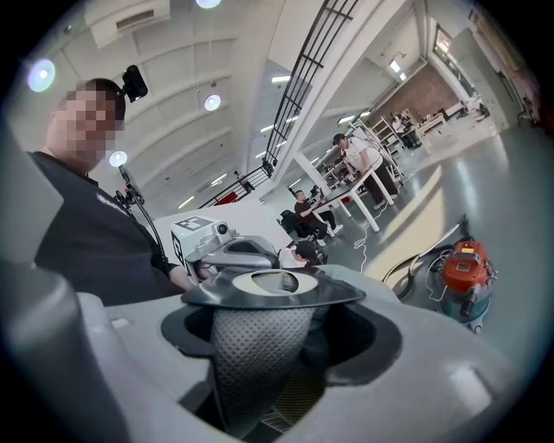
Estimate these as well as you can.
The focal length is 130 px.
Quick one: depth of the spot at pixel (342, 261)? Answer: 1.75 metres
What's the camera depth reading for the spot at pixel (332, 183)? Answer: 4.14 metres
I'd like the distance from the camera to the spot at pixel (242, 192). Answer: 6.12 metres
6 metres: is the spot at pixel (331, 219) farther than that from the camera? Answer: No
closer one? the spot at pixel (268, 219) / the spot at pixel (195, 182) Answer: The spot at pixel (268, 219)
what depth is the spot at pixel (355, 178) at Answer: 1.86 metres
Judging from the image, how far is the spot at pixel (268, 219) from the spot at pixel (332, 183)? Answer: 2.51 metres
